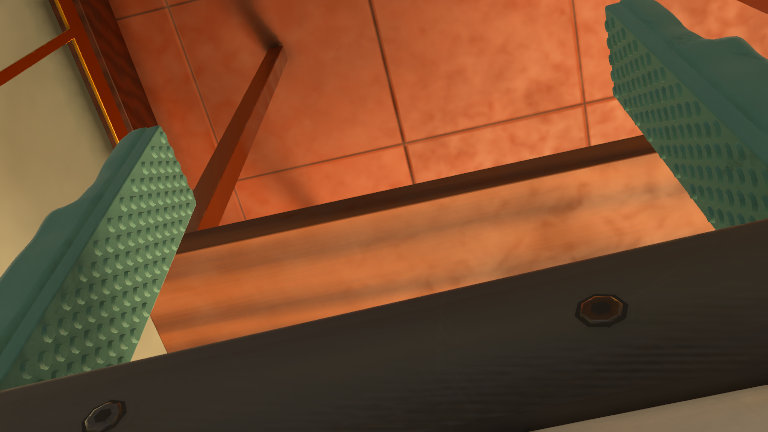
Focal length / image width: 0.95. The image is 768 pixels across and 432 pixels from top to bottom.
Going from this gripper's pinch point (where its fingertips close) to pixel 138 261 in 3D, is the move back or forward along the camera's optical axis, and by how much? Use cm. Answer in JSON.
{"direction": "back", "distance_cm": 2.8}

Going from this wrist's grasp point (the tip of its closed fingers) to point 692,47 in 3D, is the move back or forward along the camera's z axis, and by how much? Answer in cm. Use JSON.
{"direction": "back", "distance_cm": 4.8}

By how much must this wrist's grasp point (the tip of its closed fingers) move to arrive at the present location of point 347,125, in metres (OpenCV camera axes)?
(-0.072, -0.152, 1.261)

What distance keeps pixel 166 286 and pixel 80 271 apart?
1.834ft

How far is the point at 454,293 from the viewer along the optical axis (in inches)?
3.01

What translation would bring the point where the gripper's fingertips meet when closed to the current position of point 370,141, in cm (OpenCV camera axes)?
(-2.7, -12.2, 127.7)

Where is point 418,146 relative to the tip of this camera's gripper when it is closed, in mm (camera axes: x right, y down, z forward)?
(68, -112, 1282)

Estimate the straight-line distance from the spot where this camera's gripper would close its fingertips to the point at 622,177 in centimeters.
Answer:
48.1

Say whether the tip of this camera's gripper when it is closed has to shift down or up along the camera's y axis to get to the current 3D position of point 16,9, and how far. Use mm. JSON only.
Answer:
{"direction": "up", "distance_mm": 292}

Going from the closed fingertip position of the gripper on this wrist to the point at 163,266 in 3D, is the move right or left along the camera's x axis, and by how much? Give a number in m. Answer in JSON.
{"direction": "left", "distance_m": 0.051}

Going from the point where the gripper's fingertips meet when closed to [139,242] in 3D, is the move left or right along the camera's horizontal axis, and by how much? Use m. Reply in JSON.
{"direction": "left", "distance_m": 0.053}

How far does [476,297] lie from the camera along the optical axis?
75mm

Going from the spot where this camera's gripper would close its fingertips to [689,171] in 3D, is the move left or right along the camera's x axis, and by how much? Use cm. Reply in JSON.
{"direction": "right", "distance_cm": 5.5}

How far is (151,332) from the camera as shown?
135.9 centimetres

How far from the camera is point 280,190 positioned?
1.509m

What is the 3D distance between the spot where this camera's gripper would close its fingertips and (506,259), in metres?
0.491

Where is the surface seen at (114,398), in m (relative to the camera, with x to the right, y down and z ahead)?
(-0.028, 0.019, 0.077)

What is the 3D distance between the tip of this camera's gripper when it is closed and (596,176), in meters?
0.472

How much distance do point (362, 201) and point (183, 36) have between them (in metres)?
0.851

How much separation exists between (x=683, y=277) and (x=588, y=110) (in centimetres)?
142.9
